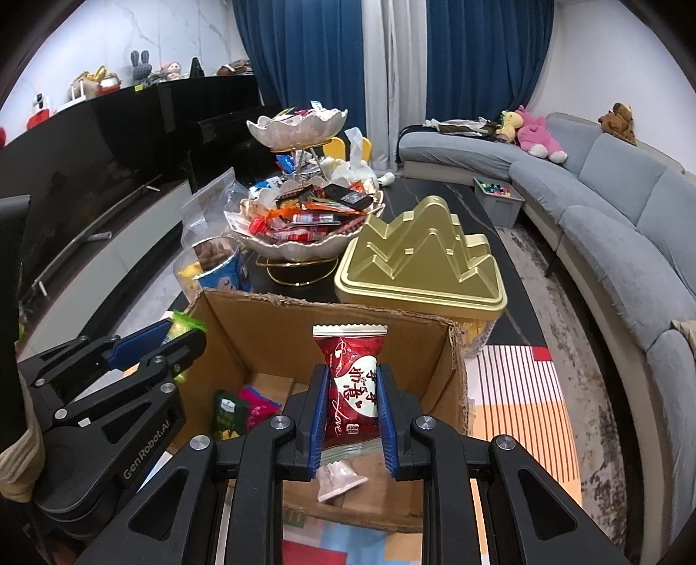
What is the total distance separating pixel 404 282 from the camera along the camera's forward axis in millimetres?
288

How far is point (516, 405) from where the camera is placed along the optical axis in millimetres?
278

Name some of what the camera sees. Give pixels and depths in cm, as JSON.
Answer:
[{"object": "box", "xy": [331, 309], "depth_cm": 21.0}, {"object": "red heart-printed snack packet", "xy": [350, 348], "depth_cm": 11.7}]

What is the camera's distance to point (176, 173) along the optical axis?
4.351 feet

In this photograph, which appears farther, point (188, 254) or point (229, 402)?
point (188, 254)

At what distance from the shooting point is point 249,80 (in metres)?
1.751

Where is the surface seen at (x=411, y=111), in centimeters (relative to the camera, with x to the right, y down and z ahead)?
(52.5, -167.2, 191.4)

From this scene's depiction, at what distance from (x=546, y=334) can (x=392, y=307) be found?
883 mm

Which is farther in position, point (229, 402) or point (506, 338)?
point (506, 338)

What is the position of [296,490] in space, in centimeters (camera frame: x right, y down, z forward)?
(-5.7, 19.5, 21.9)

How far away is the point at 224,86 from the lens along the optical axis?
1490 millimetres

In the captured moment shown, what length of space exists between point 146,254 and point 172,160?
68.3 cm

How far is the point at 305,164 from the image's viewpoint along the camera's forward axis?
77.7cm

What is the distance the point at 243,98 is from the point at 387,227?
8.320 feet

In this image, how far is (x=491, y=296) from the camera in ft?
0.897

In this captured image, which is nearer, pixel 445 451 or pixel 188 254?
pixel 445 451

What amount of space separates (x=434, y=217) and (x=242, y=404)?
273mm

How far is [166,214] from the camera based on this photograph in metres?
1.174
